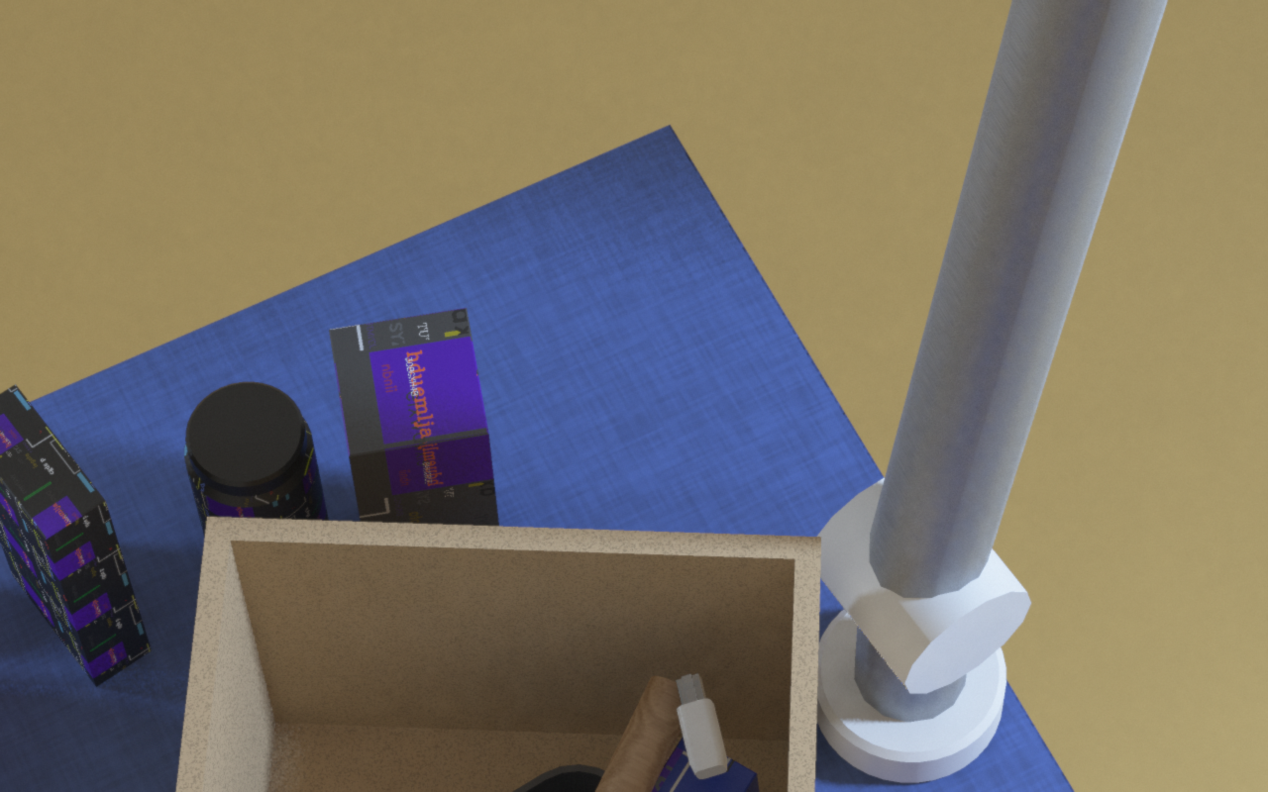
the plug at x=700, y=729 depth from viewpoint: 1.88m
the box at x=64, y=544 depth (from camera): 1.94m
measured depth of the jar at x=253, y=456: 2.01m
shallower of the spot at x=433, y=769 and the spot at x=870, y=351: The spot at x=433, y=769
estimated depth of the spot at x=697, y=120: 3.26m
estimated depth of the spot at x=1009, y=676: 3.01m
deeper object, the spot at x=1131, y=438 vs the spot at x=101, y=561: The spot at x=1131, y=438
